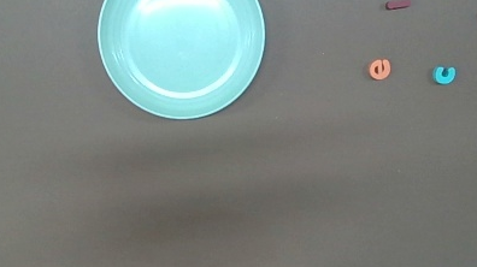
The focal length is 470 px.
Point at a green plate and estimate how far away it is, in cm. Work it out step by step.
Location: (181, 31)
Endpoints: (98, 34), (264, 34)
Span in the image = 264 - 98 = 166 px
Real span: about 19.7 cm
Distance from the camera = focal length * real span / span in the image = 470 * 19.7 / 166 = 55.8 cm
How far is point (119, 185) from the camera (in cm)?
61.7
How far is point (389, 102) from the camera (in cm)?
59.4
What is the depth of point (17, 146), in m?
0.606
